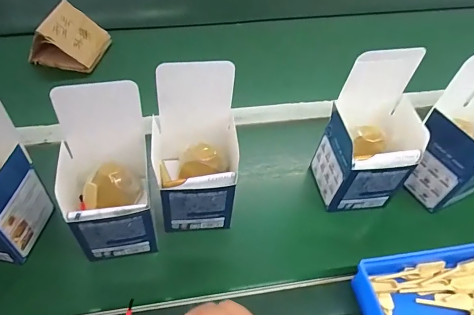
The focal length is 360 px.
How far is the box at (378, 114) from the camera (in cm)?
41.8
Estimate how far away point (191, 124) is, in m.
0.35
